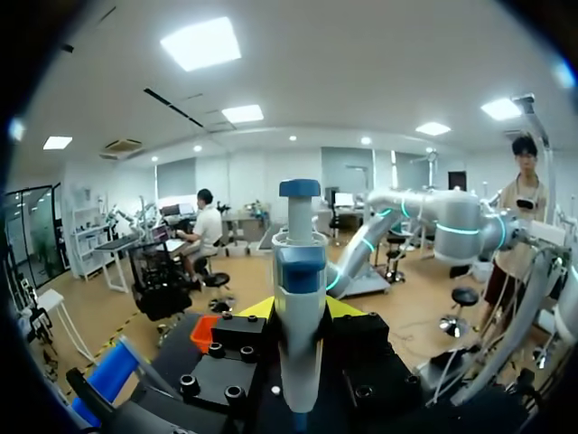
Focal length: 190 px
### How distant is the pipette seen at (299,298) from point (232,158)? A rough figure will do.
It's about 18 feet.

### Between point (174,283) and point (414,258), how far is it? A rough figure will do.
13 feet

### How far off is point (232,158) from whoever took this picture? A rough figure will do.
16 feet from the camera.

